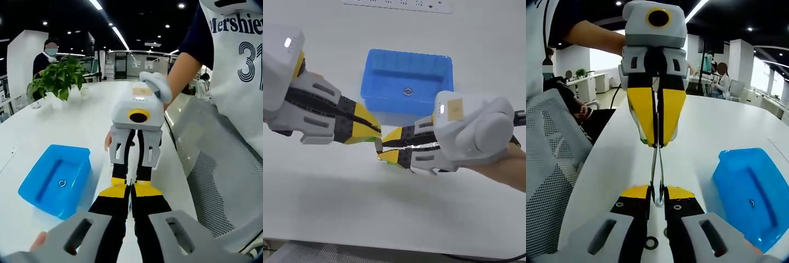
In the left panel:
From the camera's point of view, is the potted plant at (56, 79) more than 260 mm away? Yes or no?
yes
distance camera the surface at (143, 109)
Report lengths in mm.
139 mm
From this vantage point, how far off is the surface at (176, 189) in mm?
217 mm
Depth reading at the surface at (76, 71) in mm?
555 mm
